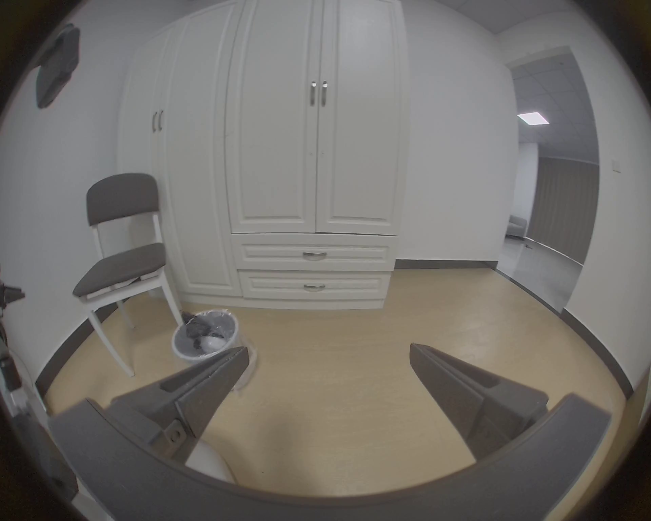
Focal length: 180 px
d(point <333, 295>, point <264, 393>) (meters)	0.57
measured depth of point <243, 309> (meters)	0.94
point <264, 393> depth (from camera) (meters)	0.52
real distance point <362, 137> to point <437, 158> (meters)	0.90
depth to point <239, 399> (meters)	0.48
